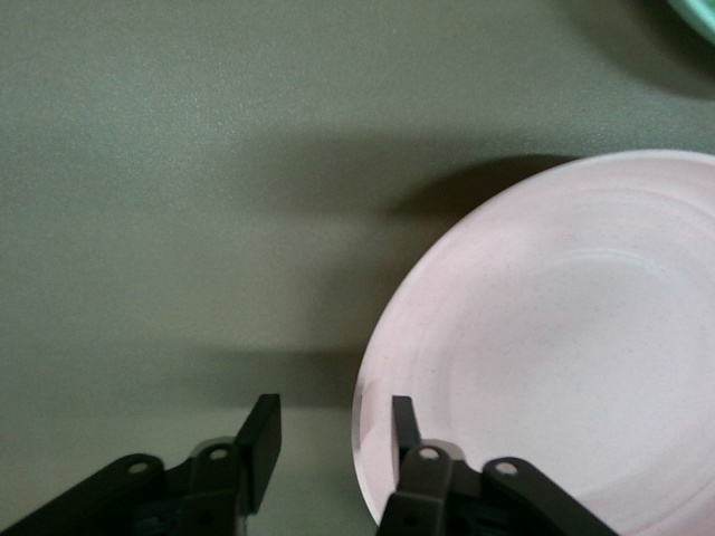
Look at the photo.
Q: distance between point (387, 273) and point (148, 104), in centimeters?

11.1 centimeters

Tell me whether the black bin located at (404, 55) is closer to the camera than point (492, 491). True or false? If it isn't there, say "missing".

missing

